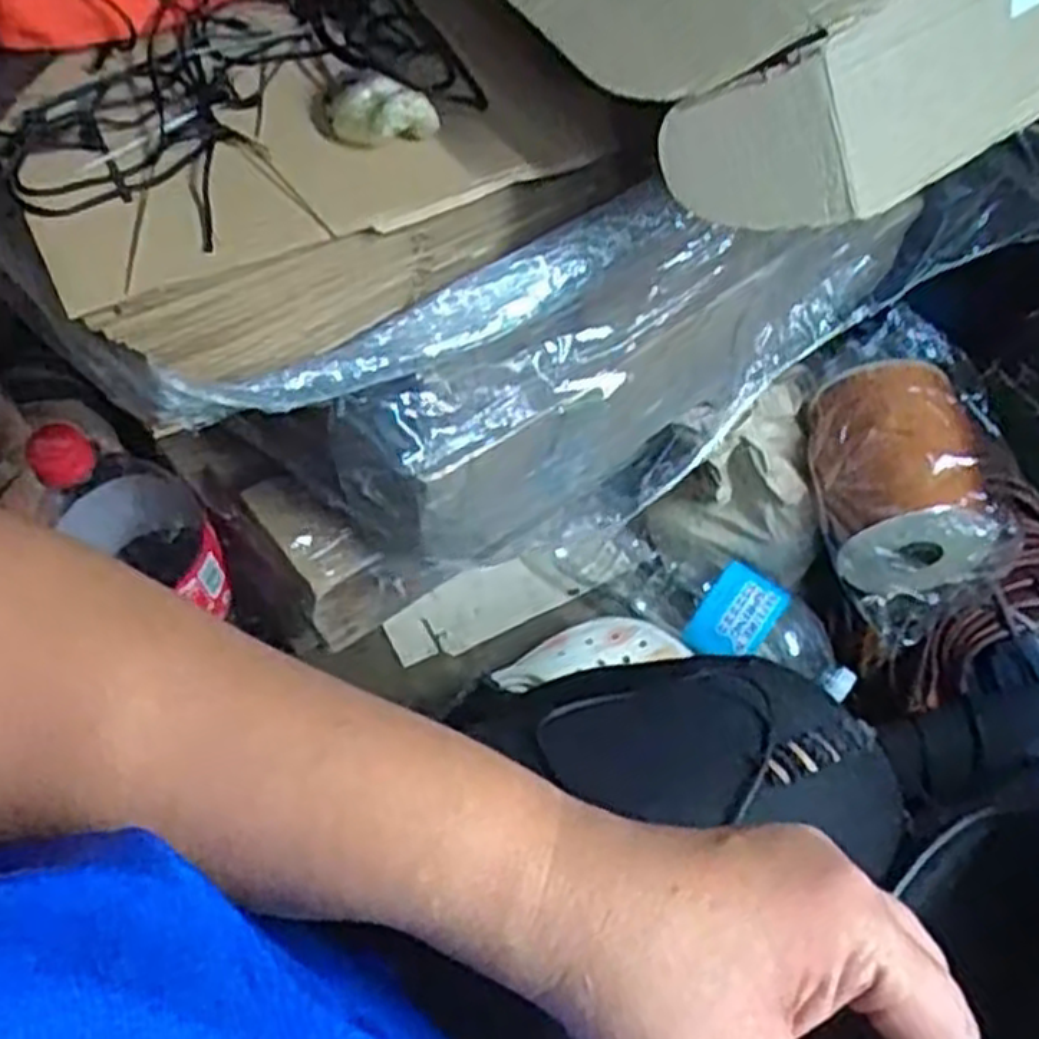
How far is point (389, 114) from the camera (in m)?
0.405
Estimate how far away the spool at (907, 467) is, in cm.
74.1
